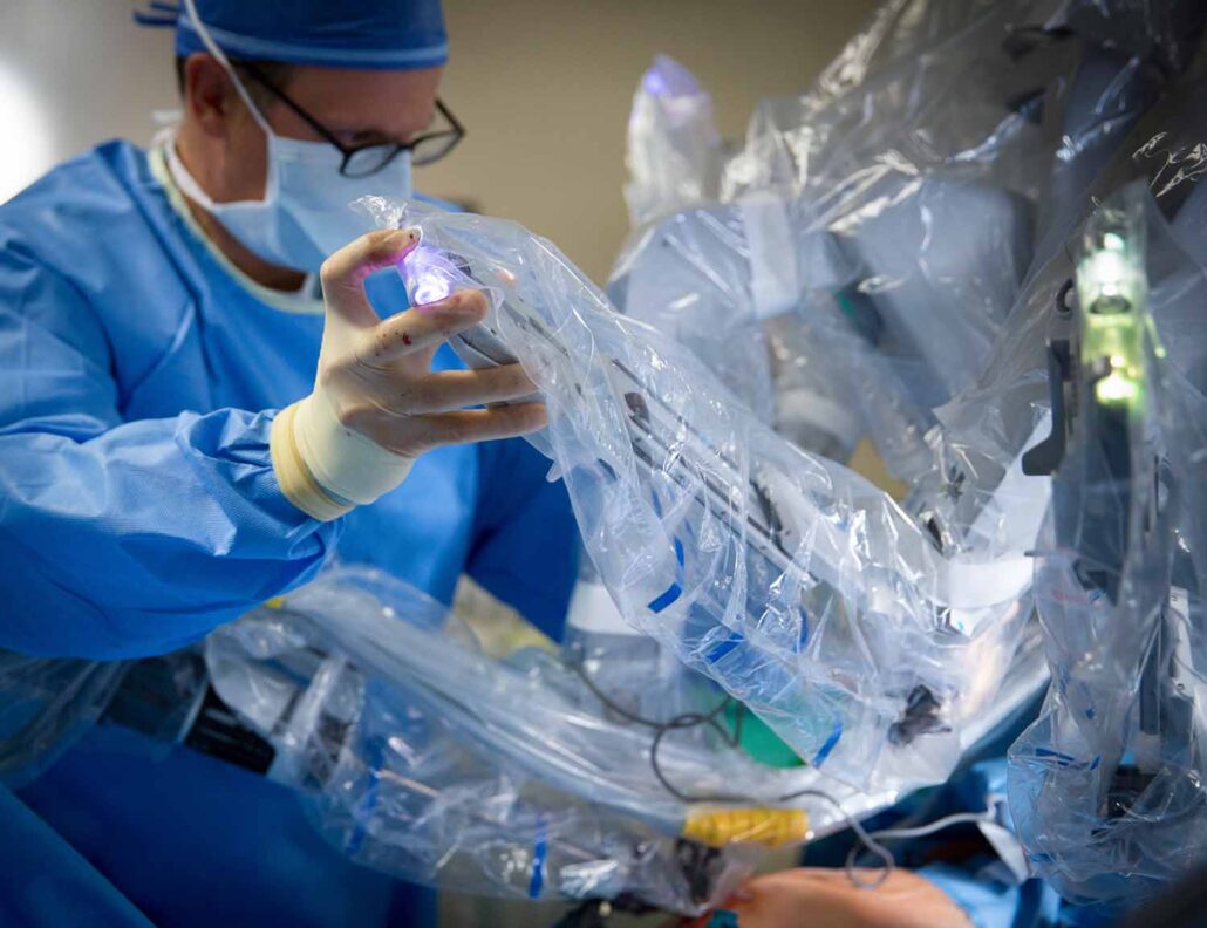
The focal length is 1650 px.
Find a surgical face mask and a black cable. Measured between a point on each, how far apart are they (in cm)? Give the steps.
Surgical face mask: pixel (298, 202), depth ≈ 125.0 cm
Black cable: pixel (736, 798), depth ≈ 119.3 cm
Gap across the image ≈ 54.7 cm
Depth gap = 125.0 - 119.3 = 5.7 cm
Total distance = √(gap across the image² + depth gap²) = √(54.7² + 5.7²) = 55.0 cm
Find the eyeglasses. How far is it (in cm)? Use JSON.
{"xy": [373, 151], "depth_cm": 125.2}
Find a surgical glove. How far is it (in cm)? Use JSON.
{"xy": [386, 389], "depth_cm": 96.7}
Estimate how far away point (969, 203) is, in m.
1.241
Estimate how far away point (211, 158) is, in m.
1.276
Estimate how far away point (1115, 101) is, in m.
1.229
